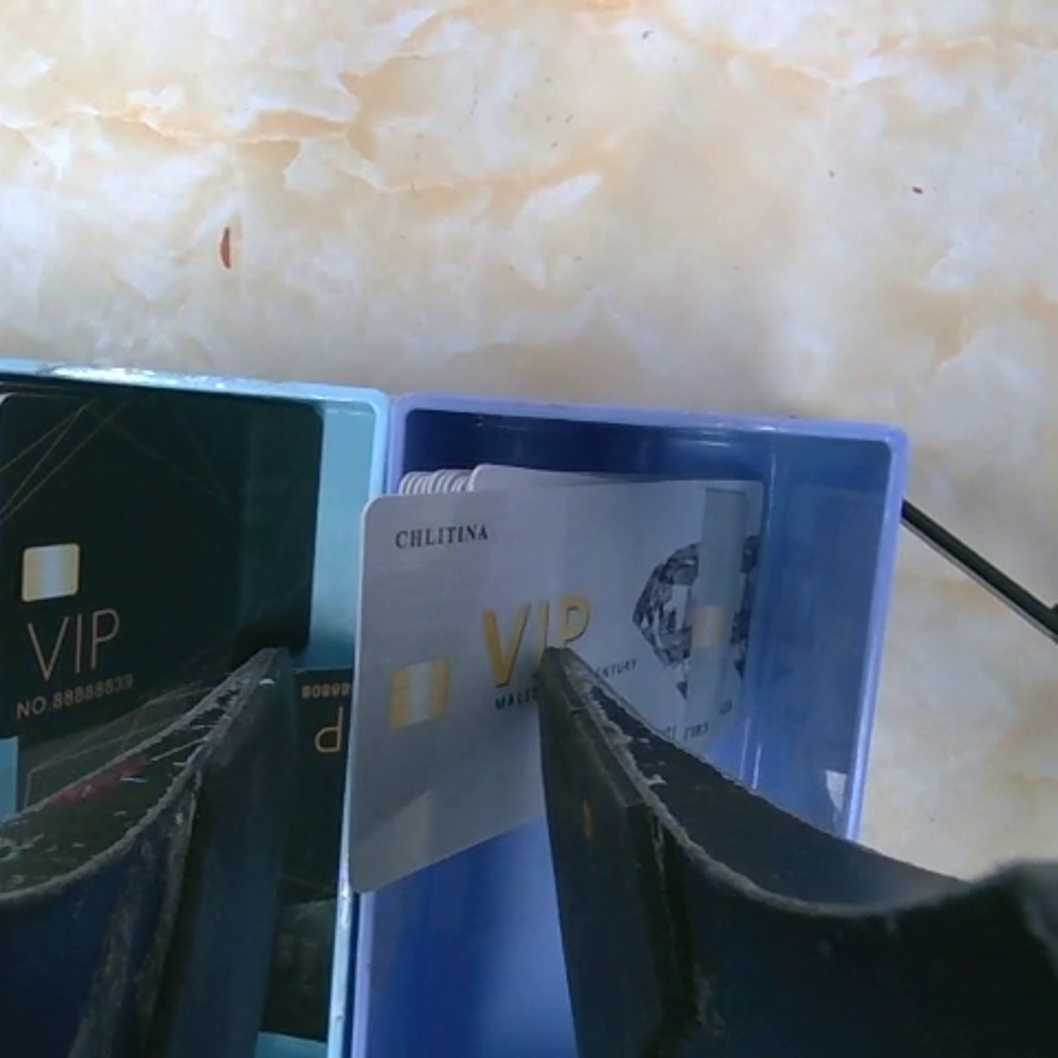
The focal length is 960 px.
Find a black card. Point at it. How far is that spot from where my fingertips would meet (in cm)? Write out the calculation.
Where the fingertips would meet: at (415, 667), depth ≈ 14.9 cm
Black card: at (157, 479), depth ≈ 17.2 cm
Ahead = object depth - fingertip depth = 17.2 - 14.9 = 2.3 cm
Right of the fingertips ≈ -4.7 cm
Down from the fingertips ≈ -3.1 cm
Distance = sqrt(ahead^2 + right^2 + down^2) = sqrt(2.3^2 + (-4.7)^2 + (-3.1)^2) = 6.1 cm
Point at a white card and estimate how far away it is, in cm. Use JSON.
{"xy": [508, 571], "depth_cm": 13.5}
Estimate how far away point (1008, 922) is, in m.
0.032
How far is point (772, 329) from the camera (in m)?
0.202
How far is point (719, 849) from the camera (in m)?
0.075
